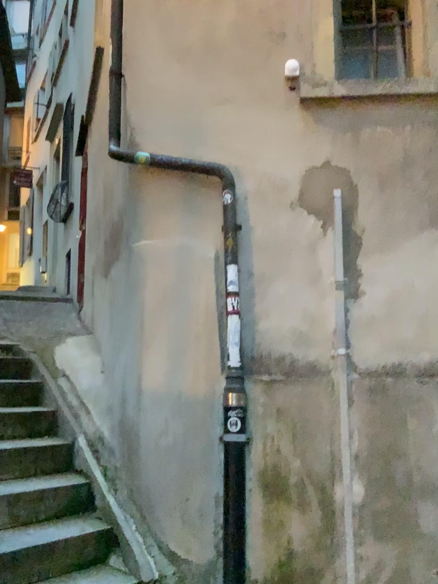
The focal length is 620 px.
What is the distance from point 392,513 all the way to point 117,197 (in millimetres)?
2314

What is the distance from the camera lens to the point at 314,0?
3.58 meters

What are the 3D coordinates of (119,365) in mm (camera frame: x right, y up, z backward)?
(-568, -424, -3524)

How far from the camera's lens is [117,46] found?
12.3 ft

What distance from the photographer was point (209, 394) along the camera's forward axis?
10.4 ft

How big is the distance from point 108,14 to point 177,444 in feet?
8.60

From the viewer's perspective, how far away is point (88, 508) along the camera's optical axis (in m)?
3.40

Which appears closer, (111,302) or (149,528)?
(149,528)

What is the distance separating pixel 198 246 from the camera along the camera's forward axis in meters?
3.41

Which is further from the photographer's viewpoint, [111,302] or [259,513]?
[111,302]

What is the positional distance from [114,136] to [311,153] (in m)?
1.18

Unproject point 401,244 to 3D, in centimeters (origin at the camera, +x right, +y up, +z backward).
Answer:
(98, 26, -334)

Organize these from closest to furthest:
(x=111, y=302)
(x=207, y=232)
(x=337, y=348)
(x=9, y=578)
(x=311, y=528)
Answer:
(x=9, y=578) → (x=311, y=528) → (x=337, y=348) → (x=207, y=232) → (x=111, y=302)

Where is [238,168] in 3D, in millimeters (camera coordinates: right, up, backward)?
(112, 694, -3488)

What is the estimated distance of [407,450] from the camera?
3.04 metres

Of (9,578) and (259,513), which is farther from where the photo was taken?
(259,513)

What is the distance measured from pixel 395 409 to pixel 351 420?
23cm

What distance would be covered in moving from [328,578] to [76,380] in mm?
2191

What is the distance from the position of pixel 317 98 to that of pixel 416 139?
0.59 meters

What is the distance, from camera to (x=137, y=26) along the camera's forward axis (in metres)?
3.70

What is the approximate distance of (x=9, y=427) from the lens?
3.89m

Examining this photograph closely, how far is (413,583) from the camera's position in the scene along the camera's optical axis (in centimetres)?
290

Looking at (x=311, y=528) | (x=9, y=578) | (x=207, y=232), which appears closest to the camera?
(x=9, y=578)
